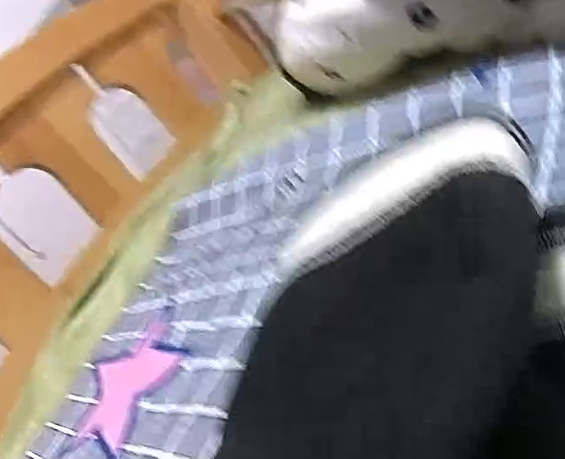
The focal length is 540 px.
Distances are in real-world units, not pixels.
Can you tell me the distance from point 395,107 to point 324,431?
1.238 feet

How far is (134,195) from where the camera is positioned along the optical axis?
901 millimetres

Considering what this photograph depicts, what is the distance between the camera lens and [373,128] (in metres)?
0.487

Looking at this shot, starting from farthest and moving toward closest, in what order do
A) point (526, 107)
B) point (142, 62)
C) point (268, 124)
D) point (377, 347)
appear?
point (142, 62) → point (268, 124) → point (526, 107) → point (377, 347)

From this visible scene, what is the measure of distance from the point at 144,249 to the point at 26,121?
31.0cm

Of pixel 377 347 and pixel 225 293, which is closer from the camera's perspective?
pixel 377 347

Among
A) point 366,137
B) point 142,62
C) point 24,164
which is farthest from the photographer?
point 142,62

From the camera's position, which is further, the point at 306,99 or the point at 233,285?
the point at 306,99

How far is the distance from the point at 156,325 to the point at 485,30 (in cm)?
42.8

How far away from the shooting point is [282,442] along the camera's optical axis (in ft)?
0.548

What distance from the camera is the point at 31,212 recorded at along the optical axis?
29.81 inches

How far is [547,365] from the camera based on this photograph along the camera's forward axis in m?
0.183

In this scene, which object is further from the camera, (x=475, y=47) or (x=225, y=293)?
(x=475, y=47)

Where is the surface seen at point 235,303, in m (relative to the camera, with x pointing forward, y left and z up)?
(0.428, 0.037, -0.058)

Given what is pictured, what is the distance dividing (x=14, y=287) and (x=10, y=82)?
1.066 feet

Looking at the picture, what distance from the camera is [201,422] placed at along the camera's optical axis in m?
0.332

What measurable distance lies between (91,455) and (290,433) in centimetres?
30.8

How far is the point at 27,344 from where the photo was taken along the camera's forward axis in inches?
26.96

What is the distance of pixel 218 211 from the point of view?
2.007 feet

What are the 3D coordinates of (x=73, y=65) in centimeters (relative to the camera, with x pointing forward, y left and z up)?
(87.0, 36.6, 30.2)

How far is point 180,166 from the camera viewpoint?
98.0cm

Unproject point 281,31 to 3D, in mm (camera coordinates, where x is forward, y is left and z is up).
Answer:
(673, 9, 261)

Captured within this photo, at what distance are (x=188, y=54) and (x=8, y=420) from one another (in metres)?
0.782
